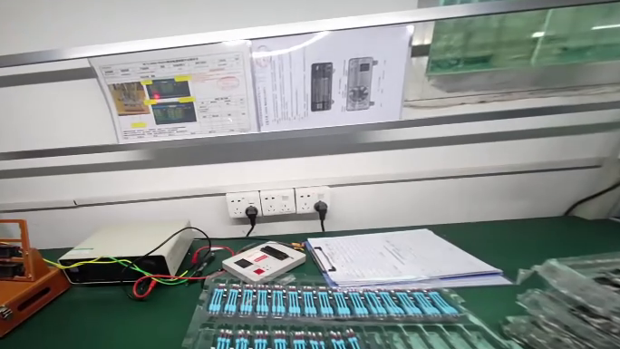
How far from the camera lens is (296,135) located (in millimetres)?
723

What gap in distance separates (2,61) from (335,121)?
67.3cm

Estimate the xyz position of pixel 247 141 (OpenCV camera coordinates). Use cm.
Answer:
(-15.3, -10.5, 70.7)

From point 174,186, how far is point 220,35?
1.485 ft

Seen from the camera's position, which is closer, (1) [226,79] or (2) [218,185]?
(1) [226,79]

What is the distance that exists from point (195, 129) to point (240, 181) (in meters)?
0.236

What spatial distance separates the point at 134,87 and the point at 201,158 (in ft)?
0.830

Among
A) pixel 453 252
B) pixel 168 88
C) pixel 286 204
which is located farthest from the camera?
pixel 286 204

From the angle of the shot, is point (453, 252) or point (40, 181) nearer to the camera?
point (453, 252)

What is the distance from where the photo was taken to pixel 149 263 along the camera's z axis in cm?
45.2

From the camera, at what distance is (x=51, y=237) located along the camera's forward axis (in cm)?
84.4

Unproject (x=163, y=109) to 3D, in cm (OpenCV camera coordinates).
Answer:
(-30.0, -17.8, 57.6)

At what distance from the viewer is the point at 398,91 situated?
0.656 m

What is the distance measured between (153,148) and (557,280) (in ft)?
2.423

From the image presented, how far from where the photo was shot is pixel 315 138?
2.448 feet

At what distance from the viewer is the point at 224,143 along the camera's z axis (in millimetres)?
695

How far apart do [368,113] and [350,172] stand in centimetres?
22.9

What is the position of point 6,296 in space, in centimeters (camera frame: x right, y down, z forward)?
(-50.5, 26.2, 33.4)

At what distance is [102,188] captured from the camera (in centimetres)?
71.7

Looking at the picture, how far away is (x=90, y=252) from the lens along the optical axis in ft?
1.509

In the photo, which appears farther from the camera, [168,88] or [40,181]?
[40,181]

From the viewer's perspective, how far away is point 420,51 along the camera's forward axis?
2.604 feet

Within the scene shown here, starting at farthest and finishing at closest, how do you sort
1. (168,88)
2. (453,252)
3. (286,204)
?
(286,204) > (453,252) > (168,88)
